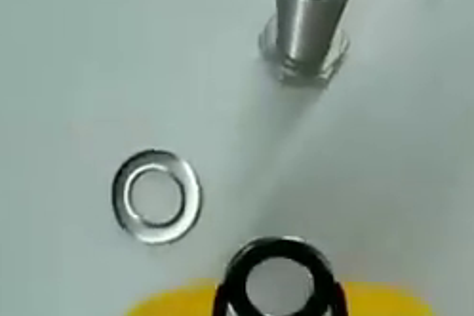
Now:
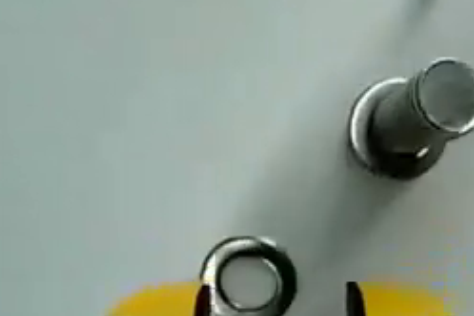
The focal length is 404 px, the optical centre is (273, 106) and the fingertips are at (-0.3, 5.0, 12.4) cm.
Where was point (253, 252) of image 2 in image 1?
[162, 165]
